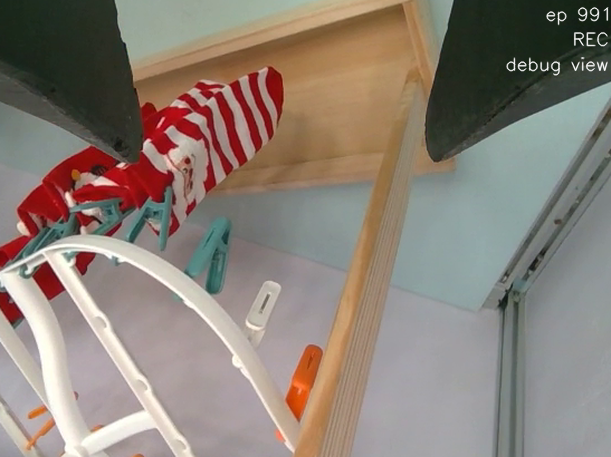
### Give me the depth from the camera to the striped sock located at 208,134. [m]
0.437

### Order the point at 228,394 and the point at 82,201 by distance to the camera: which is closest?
point at 82,201

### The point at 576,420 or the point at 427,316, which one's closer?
point at 576,420

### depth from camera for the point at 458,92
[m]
0.122

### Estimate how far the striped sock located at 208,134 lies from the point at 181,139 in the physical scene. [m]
0.035

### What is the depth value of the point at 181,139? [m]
0.407

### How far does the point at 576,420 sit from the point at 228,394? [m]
0.450

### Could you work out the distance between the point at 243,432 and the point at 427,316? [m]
0.369

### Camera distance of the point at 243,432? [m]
0.681

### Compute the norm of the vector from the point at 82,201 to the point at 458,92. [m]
0.358

